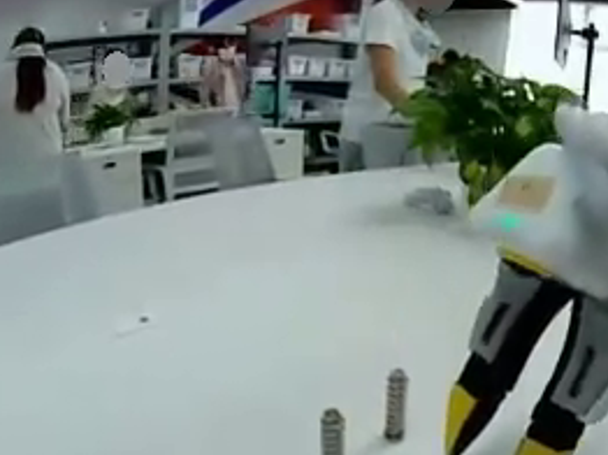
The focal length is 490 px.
The z-distance from the camera to the spot at pixel x=569, y=449 is 20.2 cm.
The spot at pixel x=121, y=45 is at a depth of 484.0 cm.
Measured from the camera, the spot at pixel x=91, y=156 is 277.7 cm away.
The z-distance from the camera to the spot at pixel x=395, y=189 is 130.8 cm.
The depth of the spot at pixel x=216, y=286 is 65.5 cm.
The image puts the spot at pixel x=602, y=154 at a depth of 16.1 cm.
The range from the camera to the spot at pixel x=444, y=316 is 54.3 cm.
